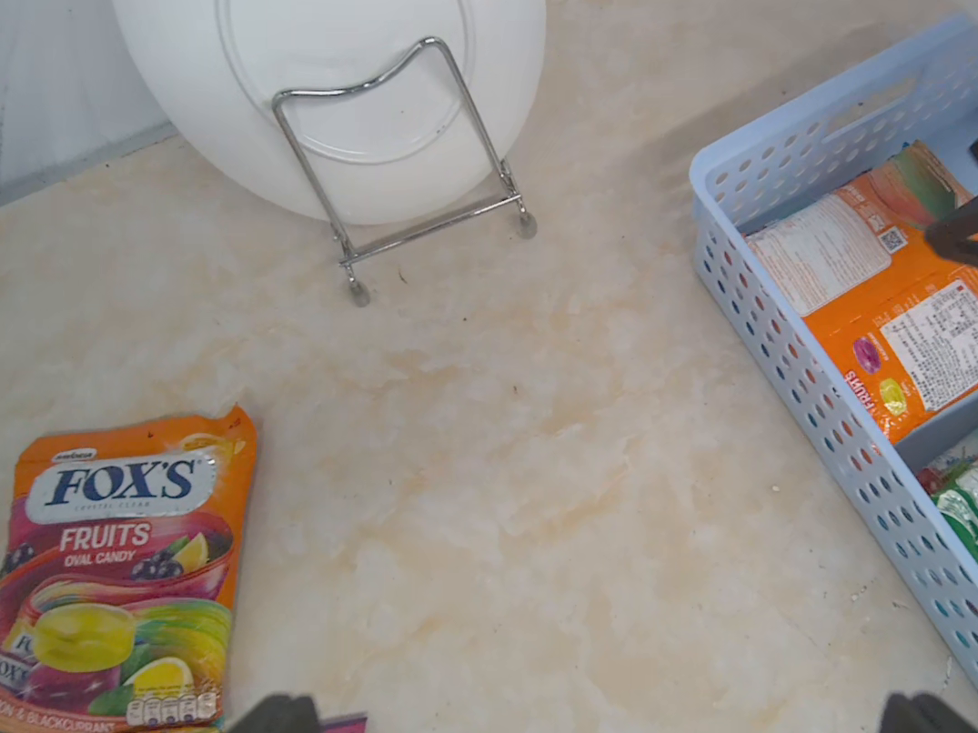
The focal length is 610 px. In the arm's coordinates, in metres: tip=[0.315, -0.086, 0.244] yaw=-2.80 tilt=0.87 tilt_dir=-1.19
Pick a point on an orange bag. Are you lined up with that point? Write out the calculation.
Orange bag: pixel (106, 645)
Going straight down, the gripper lands at: (601, 663)
Gap right in the picture ≈ -0.242 m
Gap up in the picture ≈ 0.009 m
Picture right, in the arm's axes = (cos(yaw), sin(yaw)) = (cos(-2.80), sin(-2.80)) = (-0.942, -0.335)
Picture up, in the arm's axes = (-sin(yaw), cos(yaw)) = (0.335, -0.942)
Move = gap right × picture right + gap up × picture up = -0.242 × (-0.942, -0.335) + 0.009 × (0.335, -0.942) = (0.231, 0.073) m
Goal = tip + move = (0.315, -0.086) + (0.231, 0.073) = (0.546, -0.013) m
Length of the move = √(0.231² + 0.073²) = 0.242 m
Lined up (within 0.02 m)? 0.242 ≥ 0.02, so no
